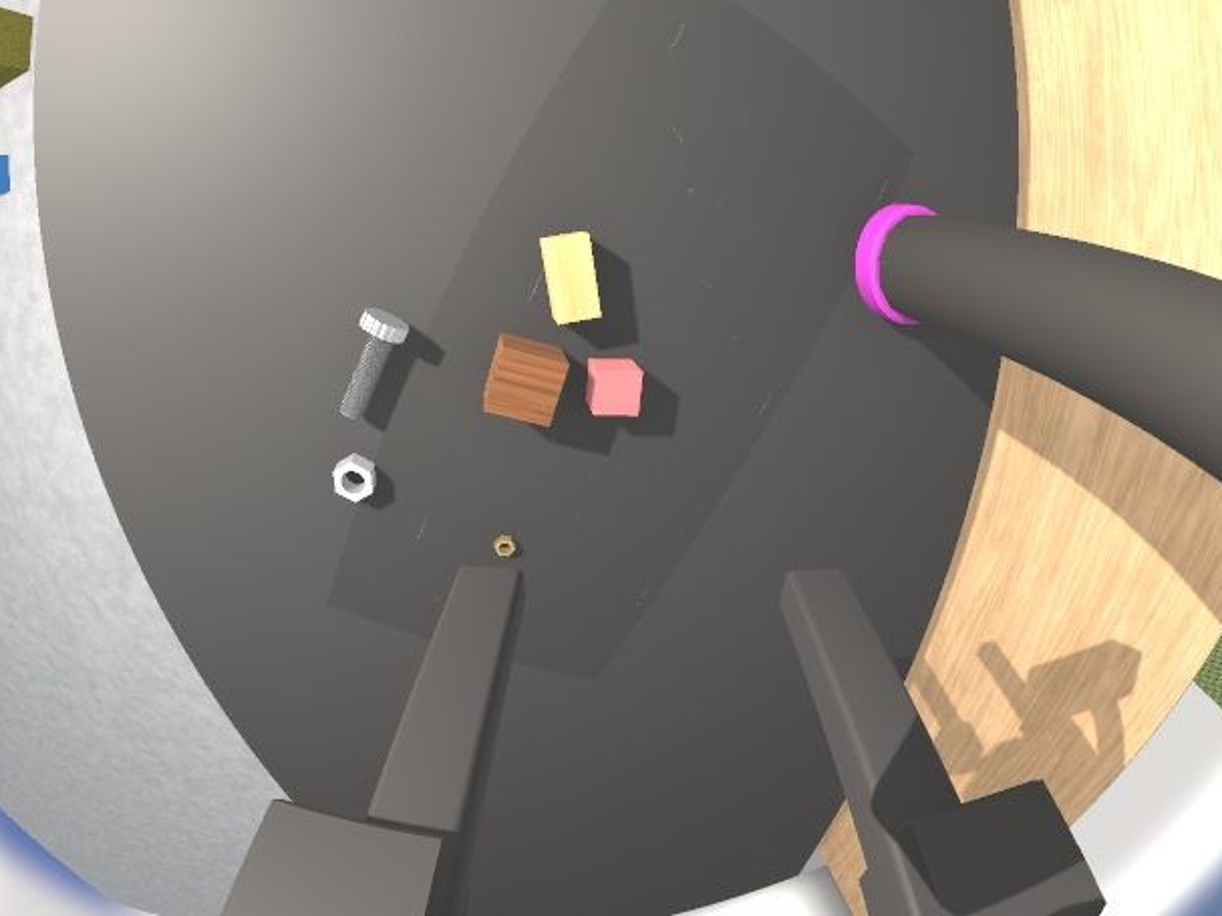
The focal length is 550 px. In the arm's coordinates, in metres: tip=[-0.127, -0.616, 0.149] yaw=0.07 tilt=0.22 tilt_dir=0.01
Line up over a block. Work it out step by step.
Block: at (526, 379)
Going straight down, the gripper lands at: (542, 333)
Offset right in the image ~ -0.013 m
Offset up in the image ~ -0.016 m
Image right, in the arm's axes = (cos(yaw), sin(yaw)) = (cos(0.07), sin(0.07)) = (0.998, 0.070)
Image up, in the arm's axes = (-sin(yaw), cos(yaw)) = (-0.070, 0.998)
Move = offset right * image right + offset up * image up = -0.013 * (0.998, 0.070) + (-0.016) * (-0.070, 0.998) = (-0.012, -0.017) m
Target = tip + move = (-0.127, -0.616) + (-0.012, -0.017) = (-0.139, -0.633) m
Distance to move = sqrt((-0.012)**2 + (-0.017)**2) = 0.021 m
Lined up already (within 0.02 m)? 0.021 >= 0.02, so no
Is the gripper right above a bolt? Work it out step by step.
Bolt: at (381, 333)
Going straight down, the gripper lands at: (542, 333)
Offset right in the image ~ -0.093 m
Offset up in the image ~ 0.013 m
Image right, in the arm's axes = (cos(yaw), sin(yaw)) = (cos(0.07), sin(0.07)) = (0.998, 0.070)
Image up, in the arm's axes = (-sin(yaw), cos(yaw)) = (-0.070, 0.998)
Move = offset right * image right + offset up * image up = -0.093 * (0.998, 0.070) + 0.013 * (-0.070, 0.998) = (-0.094, 0.006) m
Target = tip + move = (-0.127, -0.616) + (-0.094, 0.006) = (-0.221, -0.610) m
Distance to move = sqrt((-0.094)**2 + 0.006**2) = 0.094 m
Lined up (within 0.02 m)? 0.094 >= 0.02, so no
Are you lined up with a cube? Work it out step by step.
Cube: at (613, 387)
Going straight down, the gripper lands at: (542, 333)
Offset right in the image ~ 0.039 m
Offset up in the image ~ -0.028 m
Image right, in the arm's axes = (cos(yaw), sin(yaw)) = (cos(0.07), sin(0.07)) = (0.998, 0.070)
Image up, in the arm's axes = (-sin(yaw), cos(yaw)) = (-0.070, 0.998)
Move = offset right * image right + offset up * image up = 0.039 * (0.998, 0.070) + (-0.028) * (-0.070, 0.998) = (0.041, -0.025) m
Target = tip + move = (-0.127, -0.616) + (0.041, -0.025) = (-0.086, -0.641) m
Distance to move = sqrt(0.041**2 + (-0.025)**2) = 0.048 m
Lined up (within 0.02 m)? 0.048 >= 0.02, so no
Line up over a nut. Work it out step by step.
Nut: at (504, 550)
Going straight down, the gripper lands at: (542, 333)
Offset right in the image ~ -0.033 m
Offset up in the image ~ -0.153 m
Image right, in the arm's axes = (cos(yaw), sin(yaw)) = (cos(0.07), sin(0.07)) = (0.998, 0.070)
Image up, in the arm's axes = (-sin(yaw), cos(yaw)) = (-0.070, 0.998)
Move = offset right * image right + offset up * image up = -0.033 * (0.998, 0.070) + (-0.153) * (-0.070, 0.998) = (-0.022, -0.155) m
Target = tip + move = (-0.127, -0.616) + (-0.022, -0.155) = (-0.149, -0.771) m
Distance to move = sqrt((-0.022)**2 + (-0.155)**2) = 0.157 m
Lined up already (within 0.02 m)? 0.157 >= 0.02, so no
